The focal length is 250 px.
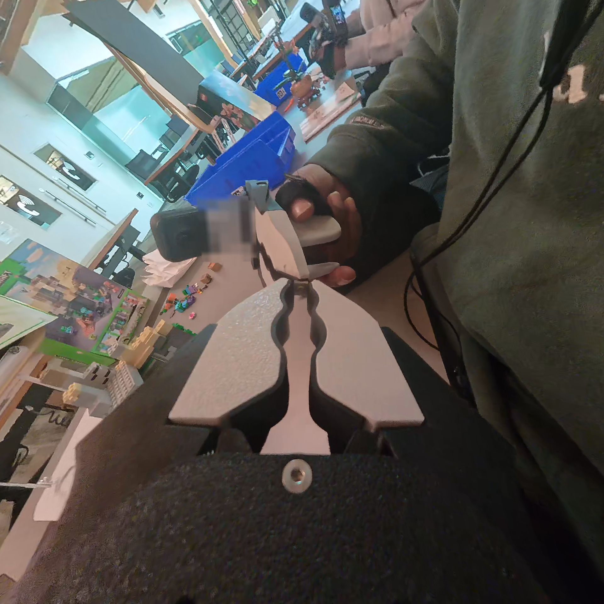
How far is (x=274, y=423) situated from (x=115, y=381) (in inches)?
12.20

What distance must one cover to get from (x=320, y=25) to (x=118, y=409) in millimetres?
1052

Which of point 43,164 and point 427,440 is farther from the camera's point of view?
point 43,164

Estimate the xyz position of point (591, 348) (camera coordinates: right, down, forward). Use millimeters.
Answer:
(119, 19, 104)

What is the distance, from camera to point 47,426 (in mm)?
2542

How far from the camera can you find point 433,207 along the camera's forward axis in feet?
0.909

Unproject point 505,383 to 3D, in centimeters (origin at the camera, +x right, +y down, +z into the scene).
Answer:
(12.8, 5.1, 15.9)

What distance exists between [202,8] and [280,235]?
24.828ft

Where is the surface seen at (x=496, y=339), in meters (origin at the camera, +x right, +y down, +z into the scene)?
(0.107, 0.021, 0.140)

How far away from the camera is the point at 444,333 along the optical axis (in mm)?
210

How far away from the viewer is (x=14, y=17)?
358.2 centimetres

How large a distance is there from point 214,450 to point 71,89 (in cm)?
707.5

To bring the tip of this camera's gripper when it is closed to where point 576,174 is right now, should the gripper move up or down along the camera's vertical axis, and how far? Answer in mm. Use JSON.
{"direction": "up", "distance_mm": 45}

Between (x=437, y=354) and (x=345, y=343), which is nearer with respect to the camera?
(x=345, y=343)

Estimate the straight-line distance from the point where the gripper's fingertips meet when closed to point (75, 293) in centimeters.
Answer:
67.0

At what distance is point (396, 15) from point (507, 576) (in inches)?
45.89

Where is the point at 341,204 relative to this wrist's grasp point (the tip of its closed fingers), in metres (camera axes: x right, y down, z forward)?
(0.036, -0.077, 0.080)

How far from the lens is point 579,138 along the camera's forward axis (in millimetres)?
102

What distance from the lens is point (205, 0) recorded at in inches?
186.81

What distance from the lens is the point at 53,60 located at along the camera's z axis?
4.241 meters

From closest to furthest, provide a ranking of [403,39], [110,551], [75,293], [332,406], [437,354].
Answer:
[110,551] < [332,406] < [437,354] < [75,293] < [403,39]

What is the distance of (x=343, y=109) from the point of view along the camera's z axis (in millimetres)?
666

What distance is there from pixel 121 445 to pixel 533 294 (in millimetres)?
177

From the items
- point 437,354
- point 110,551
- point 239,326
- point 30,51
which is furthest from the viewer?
point 30,51

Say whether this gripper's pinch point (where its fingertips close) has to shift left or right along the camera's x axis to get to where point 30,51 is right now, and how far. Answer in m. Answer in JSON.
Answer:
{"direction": "left", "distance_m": 4.297}

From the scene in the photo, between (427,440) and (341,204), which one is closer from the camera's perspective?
(427,440)

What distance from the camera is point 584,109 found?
0.316ft
